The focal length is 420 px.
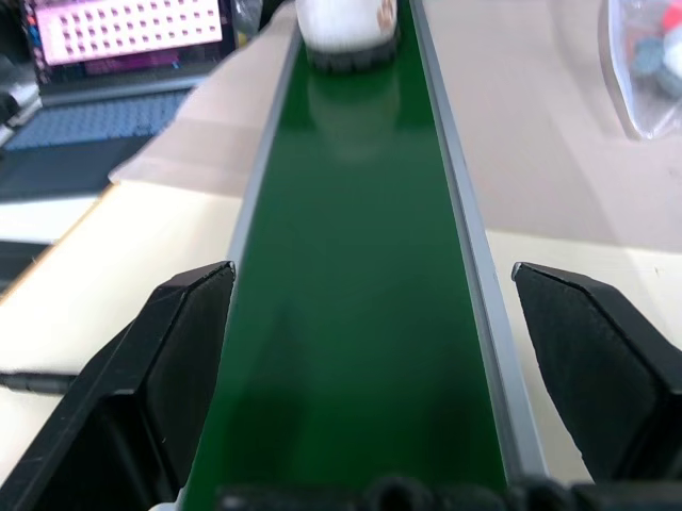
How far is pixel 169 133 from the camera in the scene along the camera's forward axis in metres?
0.333

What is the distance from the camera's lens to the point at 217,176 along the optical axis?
29.6cm

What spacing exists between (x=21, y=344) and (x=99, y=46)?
1.813 ft

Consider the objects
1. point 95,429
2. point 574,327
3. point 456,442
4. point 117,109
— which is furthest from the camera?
point 117,109

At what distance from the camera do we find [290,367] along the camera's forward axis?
10.9 centimetres

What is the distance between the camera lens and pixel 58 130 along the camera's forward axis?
0.568 m

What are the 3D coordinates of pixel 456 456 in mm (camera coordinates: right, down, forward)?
(27, 47, 98)

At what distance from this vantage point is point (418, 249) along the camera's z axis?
141 millimetres

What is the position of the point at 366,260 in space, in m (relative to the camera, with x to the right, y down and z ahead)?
(0.009, 0.001, 0.141)

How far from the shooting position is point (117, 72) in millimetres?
610

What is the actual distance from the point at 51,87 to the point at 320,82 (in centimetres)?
57.6

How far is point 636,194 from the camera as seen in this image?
24.6 cm

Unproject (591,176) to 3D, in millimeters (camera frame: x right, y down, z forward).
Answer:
(158, -51, 261)

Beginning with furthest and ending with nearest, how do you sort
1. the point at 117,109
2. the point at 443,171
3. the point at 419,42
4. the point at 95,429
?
the point at 117,109
the point at 419,42
the point at 443,171
the point at 95,429

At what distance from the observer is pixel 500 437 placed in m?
0.102

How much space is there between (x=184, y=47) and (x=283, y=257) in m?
0.580

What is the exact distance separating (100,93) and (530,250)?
0.617m

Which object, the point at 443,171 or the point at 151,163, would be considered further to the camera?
the point at 151,163

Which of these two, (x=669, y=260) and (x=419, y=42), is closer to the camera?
(x=669, y=260)

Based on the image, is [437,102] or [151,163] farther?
[151,163]

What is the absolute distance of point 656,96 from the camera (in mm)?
292
